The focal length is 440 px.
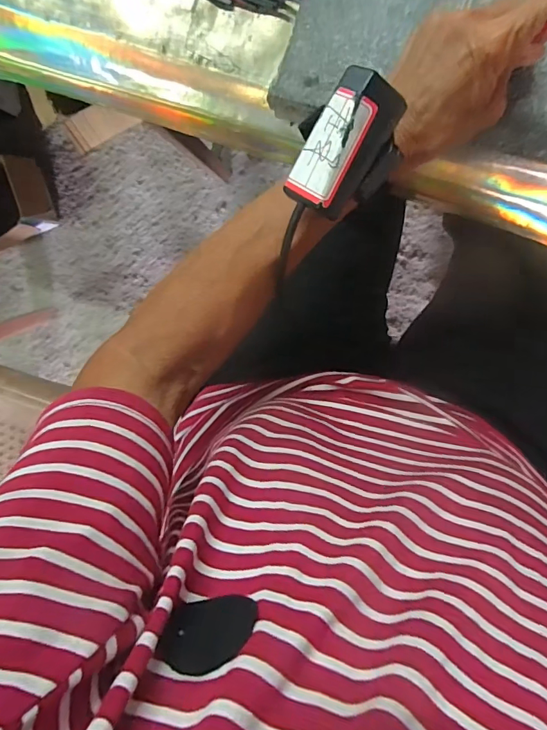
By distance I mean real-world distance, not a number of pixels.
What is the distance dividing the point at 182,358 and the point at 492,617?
0.601 ft

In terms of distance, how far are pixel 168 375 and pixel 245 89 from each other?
0.266 m

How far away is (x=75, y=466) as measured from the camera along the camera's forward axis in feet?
0.655

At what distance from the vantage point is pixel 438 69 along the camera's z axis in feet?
0.705

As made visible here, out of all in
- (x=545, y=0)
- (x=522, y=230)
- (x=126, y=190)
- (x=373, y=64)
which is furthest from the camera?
(x=126, y=190)

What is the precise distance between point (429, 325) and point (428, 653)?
0.949 ft

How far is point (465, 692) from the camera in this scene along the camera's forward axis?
7.40 inches

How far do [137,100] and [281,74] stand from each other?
15.7 centimetres

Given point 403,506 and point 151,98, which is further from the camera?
point 151,98

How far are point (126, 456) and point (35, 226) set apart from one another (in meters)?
0.783

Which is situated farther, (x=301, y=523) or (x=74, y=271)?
(x=74, y=271)

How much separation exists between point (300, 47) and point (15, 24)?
0.278 metres

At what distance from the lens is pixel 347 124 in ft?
0.645

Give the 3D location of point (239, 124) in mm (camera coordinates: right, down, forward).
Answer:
(-31, -217, 362)

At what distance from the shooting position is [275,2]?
12.61 inches

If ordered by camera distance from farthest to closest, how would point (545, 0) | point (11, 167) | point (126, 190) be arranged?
point (126, 190) → point (11, 167) → point (545, 0)

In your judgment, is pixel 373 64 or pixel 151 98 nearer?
pixel 373 64

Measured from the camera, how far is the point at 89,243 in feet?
2.980

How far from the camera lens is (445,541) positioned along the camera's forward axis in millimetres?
242

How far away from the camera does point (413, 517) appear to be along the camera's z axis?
247mm

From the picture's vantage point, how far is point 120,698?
15.9 centimetres

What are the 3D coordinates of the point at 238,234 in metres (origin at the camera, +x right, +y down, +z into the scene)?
(-0.022, -0.079, 0.251)

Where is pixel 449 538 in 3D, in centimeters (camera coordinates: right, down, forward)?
(8.5, 8.1, 24.5)
